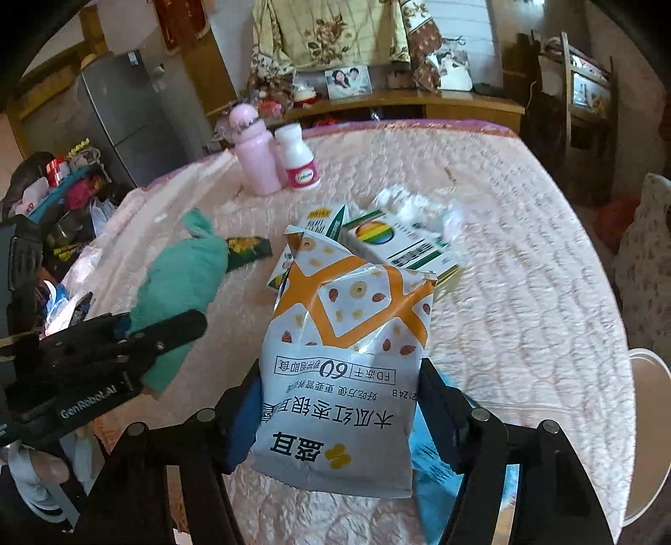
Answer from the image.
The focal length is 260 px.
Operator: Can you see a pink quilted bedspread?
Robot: Yep.
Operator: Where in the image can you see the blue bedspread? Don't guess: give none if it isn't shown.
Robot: none
